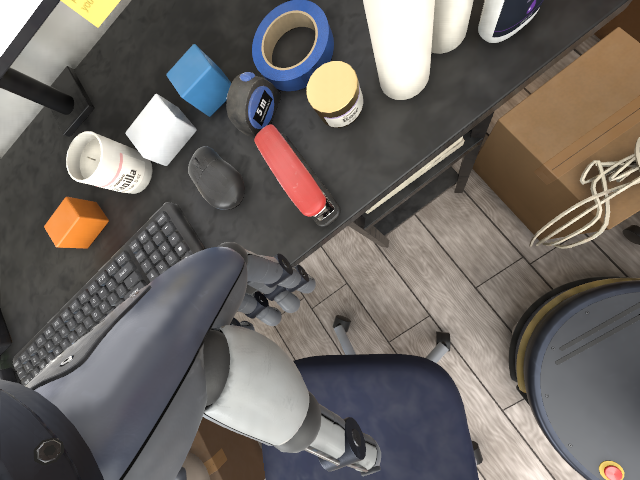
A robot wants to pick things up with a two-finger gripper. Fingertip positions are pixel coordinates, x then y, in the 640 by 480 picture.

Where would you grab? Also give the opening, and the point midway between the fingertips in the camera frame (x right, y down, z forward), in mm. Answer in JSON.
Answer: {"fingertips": [[200, 199], [239, 156]], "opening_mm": 88, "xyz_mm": [-148, -90, 436]}

